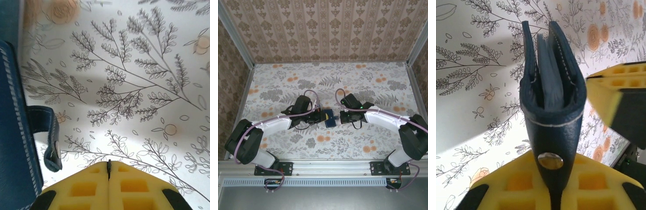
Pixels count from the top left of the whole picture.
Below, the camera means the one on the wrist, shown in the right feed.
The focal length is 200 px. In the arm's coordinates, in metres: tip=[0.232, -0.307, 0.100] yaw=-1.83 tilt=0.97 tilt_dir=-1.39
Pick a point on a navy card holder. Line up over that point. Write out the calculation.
Navy card holder: at (552, 94)
Going straight down, the gripper lands at: (463, 130)
Error right in the picture ≈ -0.024 m (measured in the arm's xy plane; from this camera angle, the point appears right of the landing spot)
Error up in the picture ≈ 0.036 m
Picture right, in the arm's axes = (cos(yaw), sin(yaw)) = (cos(-1.83), sin(-1.83)) = (-0.256, -0.967)
Picture up, in the arm's axes = (-sin(yaw), cos(yaw)) = (0.967, -0.256)
Move = error right · picture right + error up · picture up = -0.024 · (-0.256, -0.967) + 0.036 · (0.967, -0.256) = (0.041, 0.014) m
New position = tip + move = (0.232, -0.307) + (0.041, 0.014) = (0.273, -0.293) m
Distance to move = √(0.041² + 0.014²) = 0.043 m
Already lined up (within 0.02 m)? 0.043 ≥ 0.02, so no
